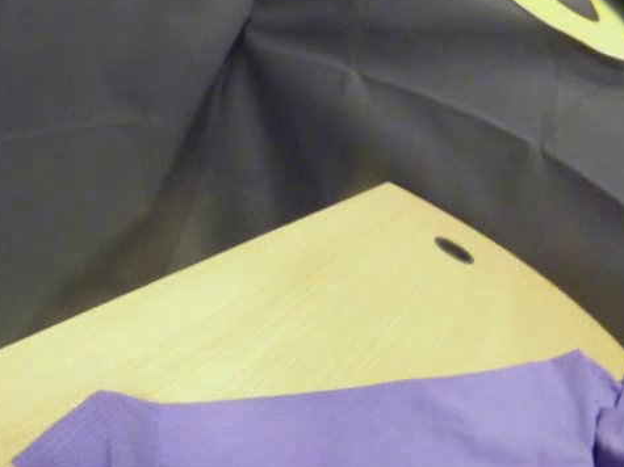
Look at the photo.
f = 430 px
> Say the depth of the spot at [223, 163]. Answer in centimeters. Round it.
104
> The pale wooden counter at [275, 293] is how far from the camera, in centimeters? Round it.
29
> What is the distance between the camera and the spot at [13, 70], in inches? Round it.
20
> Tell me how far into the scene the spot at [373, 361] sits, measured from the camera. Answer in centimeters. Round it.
27
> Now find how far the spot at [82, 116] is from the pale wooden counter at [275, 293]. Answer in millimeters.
591
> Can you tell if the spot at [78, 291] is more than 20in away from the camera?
Yep
